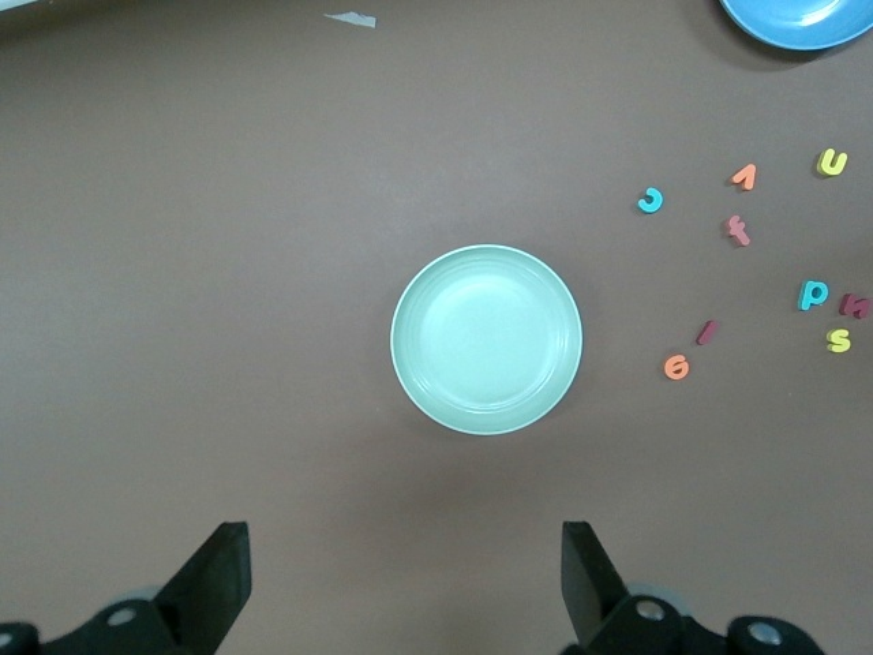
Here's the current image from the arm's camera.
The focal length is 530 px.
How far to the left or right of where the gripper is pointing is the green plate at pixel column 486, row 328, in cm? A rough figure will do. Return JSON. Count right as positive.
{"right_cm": 6}
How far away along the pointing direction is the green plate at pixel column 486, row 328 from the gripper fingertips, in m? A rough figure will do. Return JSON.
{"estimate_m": 0.40}
